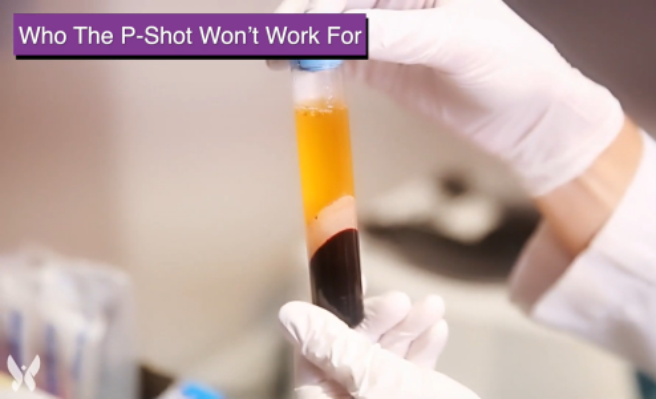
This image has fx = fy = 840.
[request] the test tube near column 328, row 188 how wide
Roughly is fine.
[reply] 15 mm
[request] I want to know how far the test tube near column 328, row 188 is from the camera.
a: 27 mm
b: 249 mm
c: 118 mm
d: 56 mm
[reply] b
